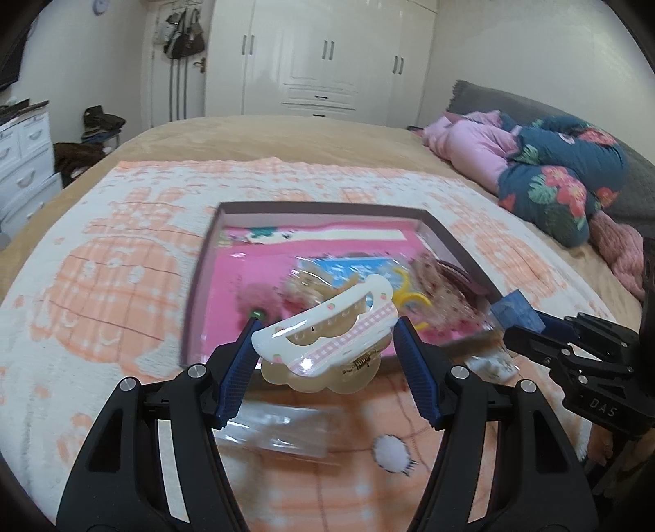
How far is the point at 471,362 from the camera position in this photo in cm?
18.6

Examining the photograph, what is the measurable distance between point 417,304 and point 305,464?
165 mm

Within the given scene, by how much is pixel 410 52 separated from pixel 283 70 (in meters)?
1.413

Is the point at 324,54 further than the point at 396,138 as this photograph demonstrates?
Yes

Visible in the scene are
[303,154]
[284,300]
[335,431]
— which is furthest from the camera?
[303,154]

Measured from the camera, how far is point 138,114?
78.73 inches

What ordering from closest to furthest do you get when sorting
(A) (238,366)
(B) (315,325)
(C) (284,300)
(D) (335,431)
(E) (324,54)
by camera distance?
(A) (238,366), (B) (315,325), (D) (335,431), (C) (284,300), (E) (324,54)

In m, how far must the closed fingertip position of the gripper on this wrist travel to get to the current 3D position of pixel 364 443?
0.092

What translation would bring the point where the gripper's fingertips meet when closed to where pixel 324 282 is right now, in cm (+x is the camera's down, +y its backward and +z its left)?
(-1.6, -9.2, 0.2)

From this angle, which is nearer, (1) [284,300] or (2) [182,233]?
(1) [284,300]

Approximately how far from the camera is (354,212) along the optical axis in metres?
0.344

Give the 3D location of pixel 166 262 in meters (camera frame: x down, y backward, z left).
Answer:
(0.002, -0.243, 0.181)

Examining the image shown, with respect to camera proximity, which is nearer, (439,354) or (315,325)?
(439,354)

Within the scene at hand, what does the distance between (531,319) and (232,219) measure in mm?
334

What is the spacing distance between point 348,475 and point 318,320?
0.112 meters

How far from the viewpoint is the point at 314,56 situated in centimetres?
188.0

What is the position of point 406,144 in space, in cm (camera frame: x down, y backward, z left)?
(-58.4, -113.2, -39.7)

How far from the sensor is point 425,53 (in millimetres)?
1970

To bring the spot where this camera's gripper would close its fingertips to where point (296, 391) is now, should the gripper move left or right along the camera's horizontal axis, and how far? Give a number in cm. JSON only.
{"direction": "left", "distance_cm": 2.2}

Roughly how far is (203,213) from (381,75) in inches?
106.73

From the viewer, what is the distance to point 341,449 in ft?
0.431

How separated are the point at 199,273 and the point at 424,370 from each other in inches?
7.73

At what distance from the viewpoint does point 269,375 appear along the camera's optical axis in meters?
0.104

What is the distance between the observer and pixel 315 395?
0.163 meters

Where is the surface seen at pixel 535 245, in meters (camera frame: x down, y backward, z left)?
(-0.035, -0.427, -0.470)

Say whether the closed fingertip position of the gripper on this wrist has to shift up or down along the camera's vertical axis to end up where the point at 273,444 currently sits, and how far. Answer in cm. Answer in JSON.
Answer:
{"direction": "down", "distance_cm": 6.9}

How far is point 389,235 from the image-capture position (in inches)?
13.96
